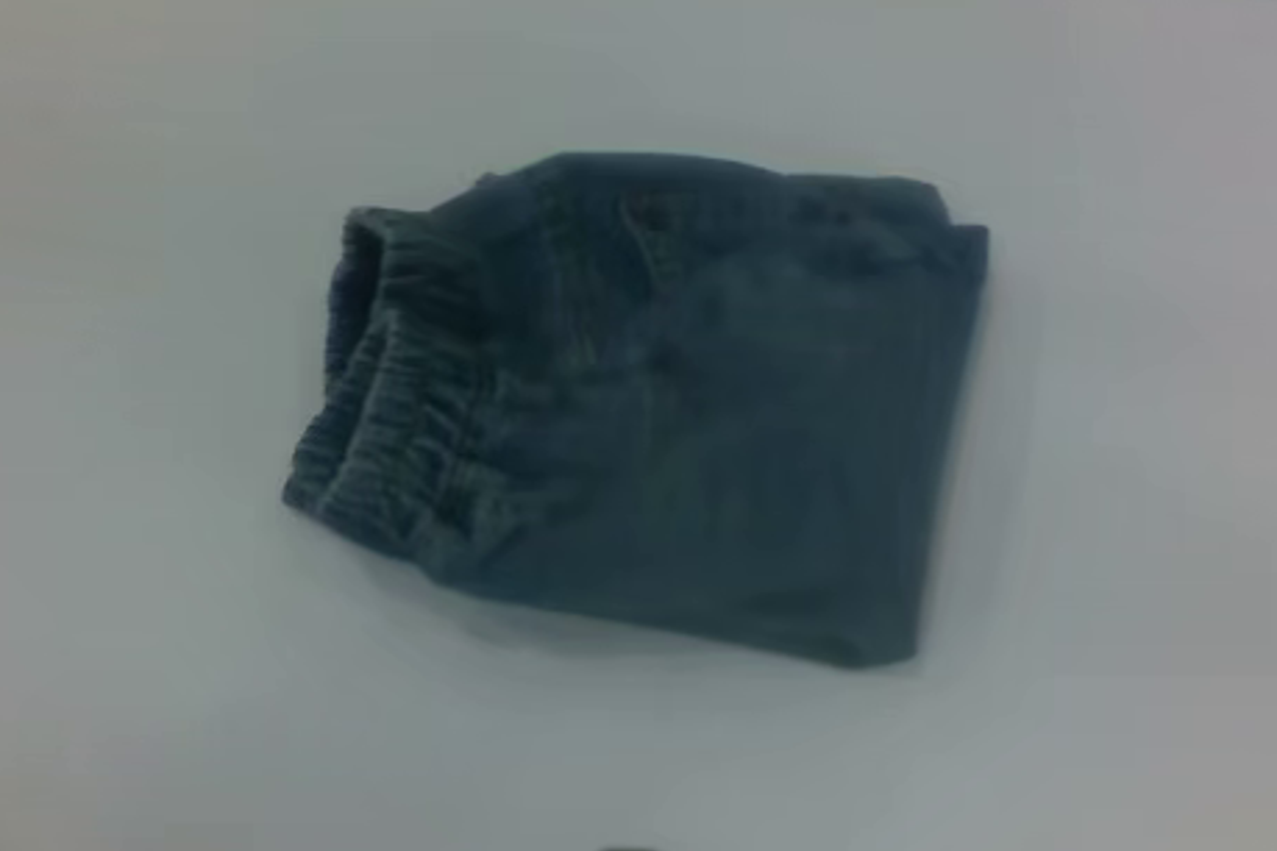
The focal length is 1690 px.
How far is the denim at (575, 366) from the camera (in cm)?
69.1
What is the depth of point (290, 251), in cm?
79.4
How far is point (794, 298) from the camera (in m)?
0.645
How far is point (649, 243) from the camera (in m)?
0.679
